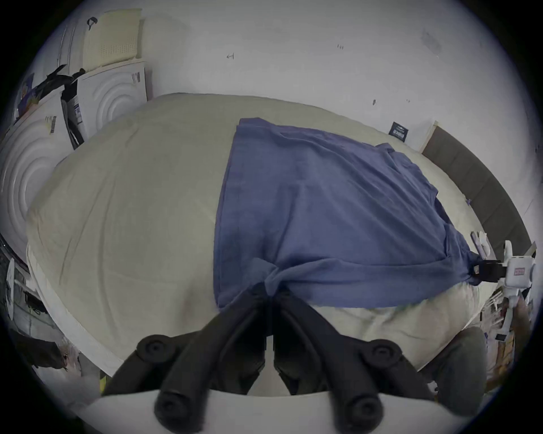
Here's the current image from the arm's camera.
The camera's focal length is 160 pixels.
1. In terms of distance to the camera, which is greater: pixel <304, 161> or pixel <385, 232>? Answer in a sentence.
Depth comparison of pixel <304, 161> and pixel <385, 232>: the farther is pixel <304, 161>.
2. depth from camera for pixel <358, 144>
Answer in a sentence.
The distance between the lens and pixel <358, 144> is 38.4 cm.
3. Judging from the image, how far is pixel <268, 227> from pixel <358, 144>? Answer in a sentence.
A straight line from pixel <268, 227> to pixel <358, 144> would be 38.7 cm long.
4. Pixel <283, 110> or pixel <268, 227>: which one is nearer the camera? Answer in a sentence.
Between pixel <283, 110> and pixel <268, 227>, the one that comes first in depth is pixel <268, 227>.
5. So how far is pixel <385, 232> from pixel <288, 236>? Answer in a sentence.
The 3D distance between pixel <385, 232> and pixel <288, 236> comes to 15.9 cm.
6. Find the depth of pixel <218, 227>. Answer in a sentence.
The photo places pixel <218, 227> at a depth of 17.9 cm.
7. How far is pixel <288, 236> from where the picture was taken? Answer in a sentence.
The distance between the lens and pixel <288, 236> is 18.1 cm.
